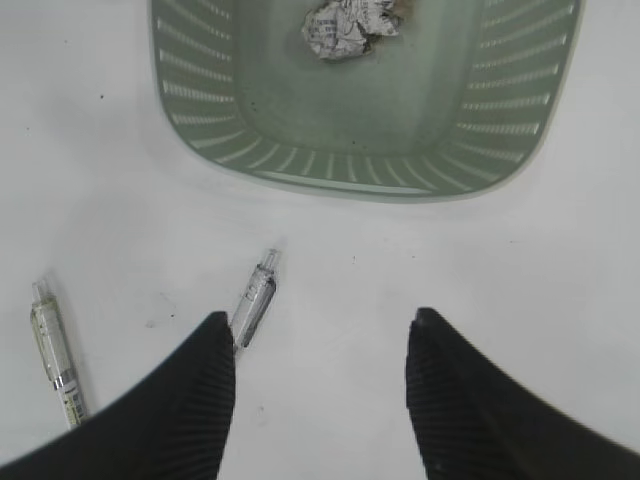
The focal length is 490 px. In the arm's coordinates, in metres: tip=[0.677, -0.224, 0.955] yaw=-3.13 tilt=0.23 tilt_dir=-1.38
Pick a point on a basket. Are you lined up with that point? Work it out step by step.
Basket: at (370, 169)
Spot straight below the gripper: (323, 209)
Gap right in the image ≈ 0.023 m
Gap up in the image ≈ 0.026 m
Image right, in the arm's axes = (cos(yaw), sin(yaw)) = (cos(-3.13), sin(-3.13)) = (-1.000, -0.012)
Image up, in the arm's axes = (-sin(yaw), cos(yaw)) = (0.012, -1.000)
Move = gap right × image right + gap up × image up = 0.023 × (-1.000, -0.012) + 0.026 × (0.012, -1.000) = (-0.023, -0.026) m
New position = tip + move = (0.677, -0.224) + (-0.023, -0.026) = (0.654, -0.250) m
Distance to move = √((-0.023)² + (-0.026)²) = 0.035 m
Lined up (within 0.02 m)? 0.035 ≥ 0.02, so no
